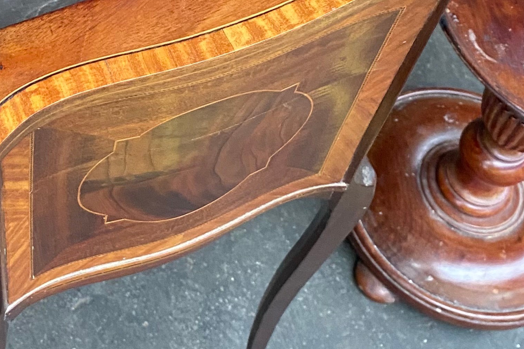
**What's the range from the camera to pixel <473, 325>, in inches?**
~56.7 inches.

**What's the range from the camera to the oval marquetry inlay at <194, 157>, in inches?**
~39.6 inches.

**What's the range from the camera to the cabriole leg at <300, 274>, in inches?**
~47.5 inches.

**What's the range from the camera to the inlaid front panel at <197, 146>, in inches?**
~39.1 inches.

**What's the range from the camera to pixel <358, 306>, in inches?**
~58.4 inches.

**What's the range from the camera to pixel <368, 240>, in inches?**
~58.2 inches.

